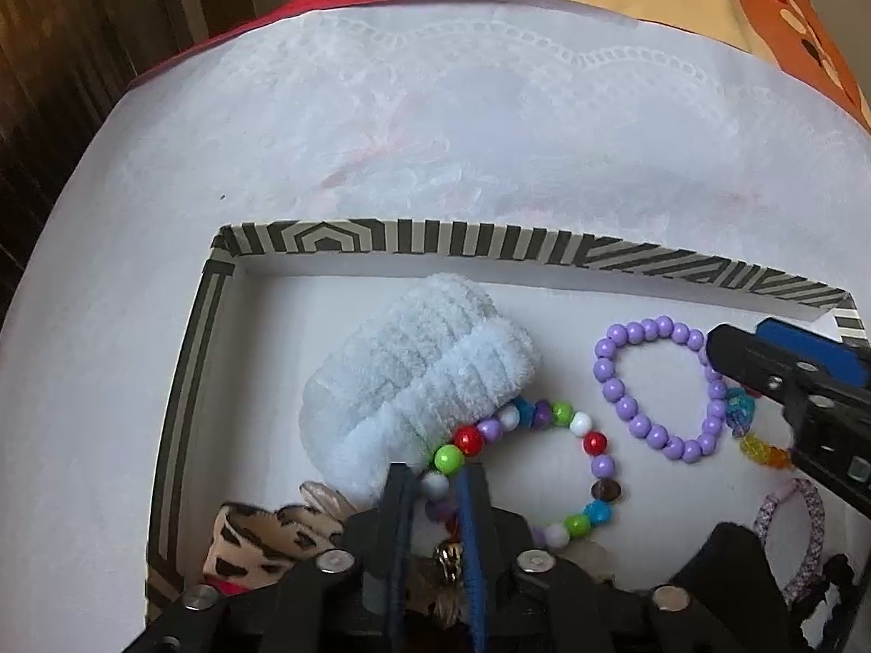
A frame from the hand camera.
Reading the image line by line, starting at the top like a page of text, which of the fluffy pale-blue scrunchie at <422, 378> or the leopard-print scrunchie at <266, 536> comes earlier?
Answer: the fluffy pale-blue scrunchie
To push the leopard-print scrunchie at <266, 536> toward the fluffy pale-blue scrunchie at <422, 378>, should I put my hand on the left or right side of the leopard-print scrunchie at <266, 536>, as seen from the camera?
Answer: left
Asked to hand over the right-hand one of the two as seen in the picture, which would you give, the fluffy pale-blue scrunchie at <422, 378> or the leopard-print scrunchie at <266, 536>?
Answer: the fluffy pale-blue scrunchie
